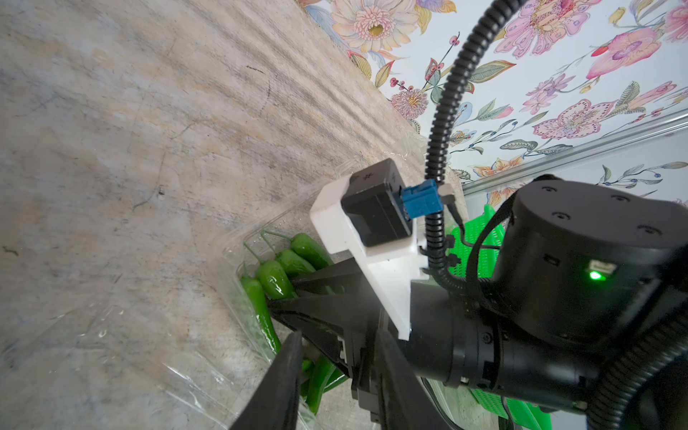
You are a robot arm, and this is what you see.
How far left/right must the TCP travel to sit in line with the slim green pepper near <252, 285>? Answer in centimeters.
About 6.6 centimeters left.
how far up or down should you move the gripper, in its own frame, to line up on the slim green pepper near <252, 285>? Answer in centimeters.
Move 4.1 centimeters down.
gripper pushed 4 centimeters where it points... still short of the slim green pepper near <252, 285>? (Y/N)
Y.
